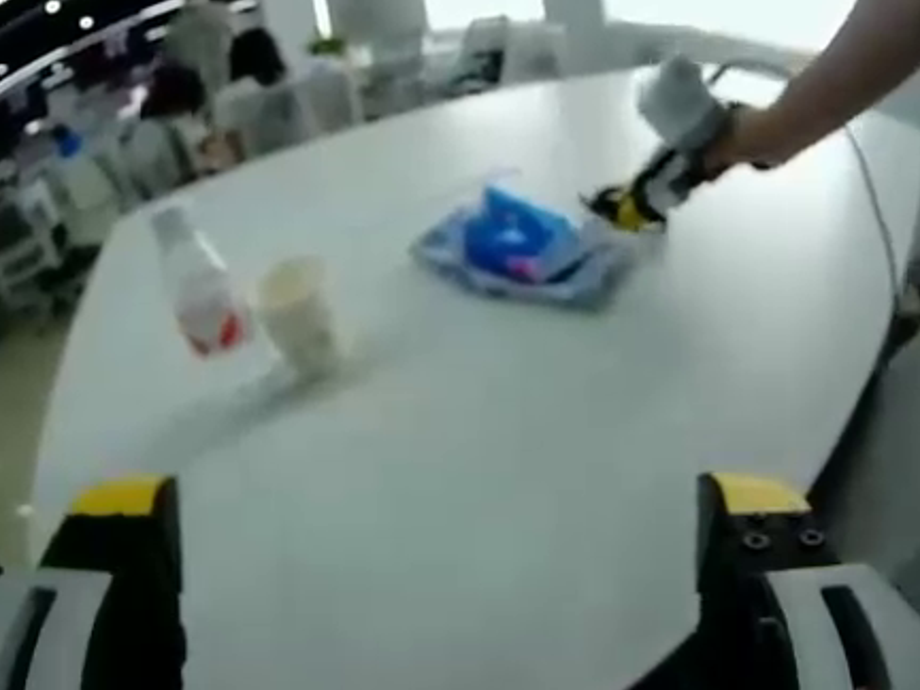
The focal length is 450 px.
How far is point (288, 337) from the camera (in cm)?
32.8
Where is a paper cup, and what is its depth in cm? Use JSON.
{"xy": [292, 307], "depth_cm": 31.3}
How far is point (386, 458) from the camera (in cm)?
28.5
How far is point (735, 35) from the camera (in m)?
1.731
